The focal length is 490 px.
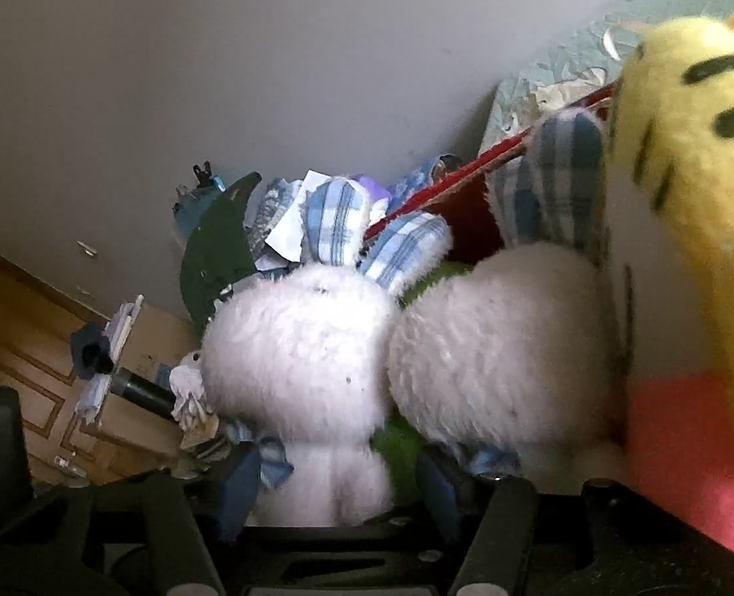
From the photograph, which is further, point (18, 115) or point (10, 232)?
point (10, 232)

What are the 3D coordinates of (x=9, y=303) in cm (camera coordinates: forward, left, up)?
(214.4, 190.1, 0.4)

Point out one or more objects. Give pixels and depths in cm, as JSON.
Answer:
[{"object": "wooden door", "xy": [9, 352], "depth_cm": 208.3}]

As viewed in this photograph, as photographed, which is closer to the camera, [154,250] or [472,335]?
[472,335]

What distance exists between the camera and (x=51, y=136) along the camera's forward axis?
3.303 ft

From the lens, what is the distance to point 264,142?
84.3cm

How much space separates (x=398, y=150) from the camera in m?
0.76

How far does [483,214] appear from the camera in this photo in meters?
0.21

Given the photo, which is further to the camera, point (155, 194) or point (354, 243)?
point (155, 194)

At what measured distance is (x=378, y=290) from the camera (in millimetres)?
175

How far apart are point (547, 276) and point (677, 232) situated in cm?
5.3

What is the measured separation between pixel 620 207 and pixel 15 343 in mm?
2771

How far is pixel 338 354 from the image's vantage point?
5.84 inches

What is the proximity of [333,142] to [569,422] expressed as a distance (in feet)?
2.44

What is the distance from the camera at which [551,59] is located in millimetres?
482

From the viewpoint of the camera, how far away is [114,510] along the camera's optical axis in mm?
77

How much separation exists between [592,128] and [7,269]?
112.81 inches

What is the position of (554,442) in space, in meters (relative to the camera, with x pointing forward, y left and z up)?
(0.117, -0.049, -0.036)
